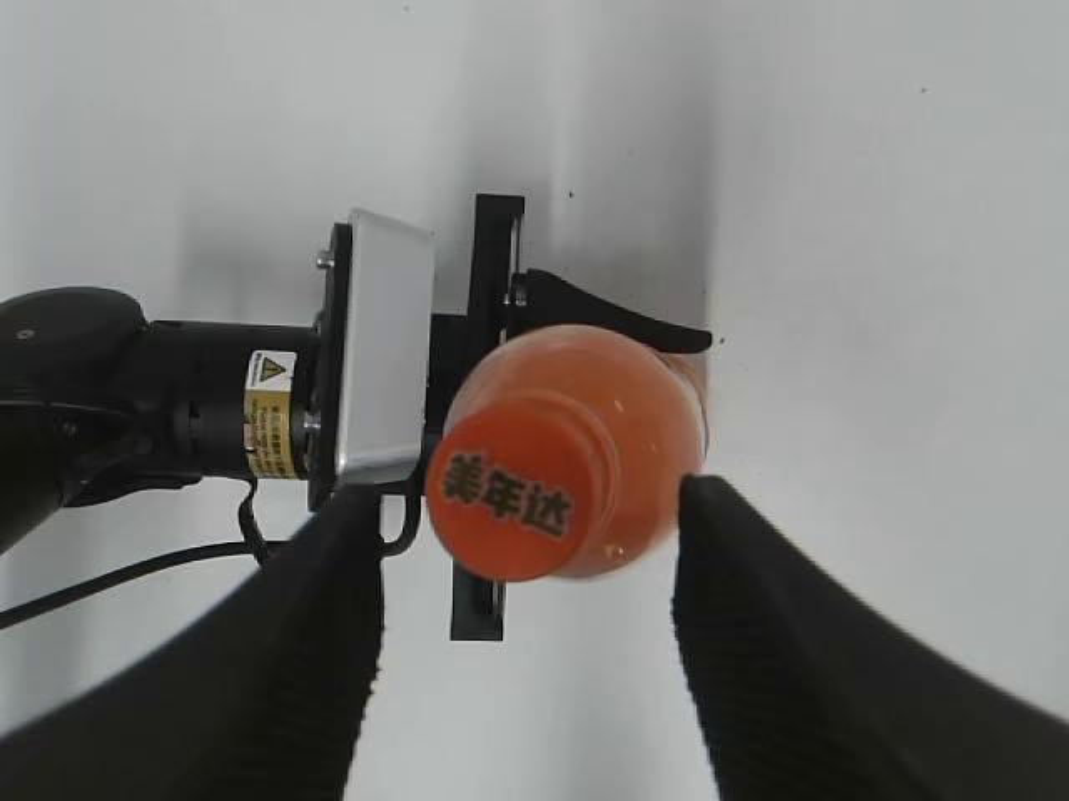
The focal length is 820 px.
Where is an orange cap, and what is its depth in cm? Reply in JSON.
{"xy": [513, 476], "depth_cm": 12.9}
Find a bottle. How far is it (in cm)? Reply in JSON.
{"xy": [577, 429], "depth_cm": 13.2}
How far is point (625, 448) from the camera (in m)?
0.15
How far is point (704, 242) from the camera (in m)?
0.35
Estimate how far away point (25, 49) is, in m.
0.42
